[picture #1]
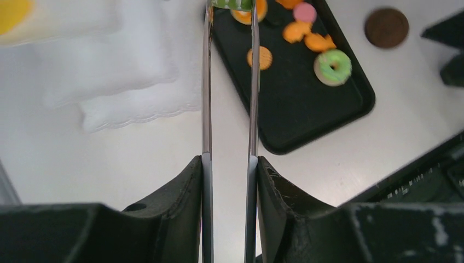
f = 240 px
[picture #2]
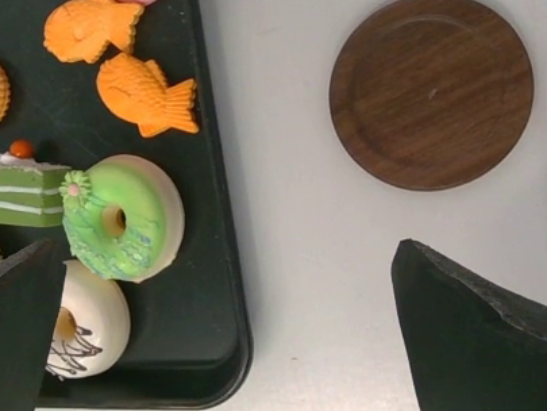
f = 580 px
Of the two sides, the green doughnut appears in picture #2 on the left.
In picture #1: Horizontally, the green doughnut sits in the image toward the right.
